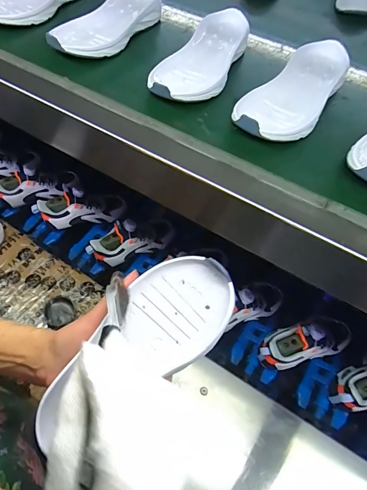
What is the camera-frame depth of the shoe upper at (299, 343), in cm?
64.5
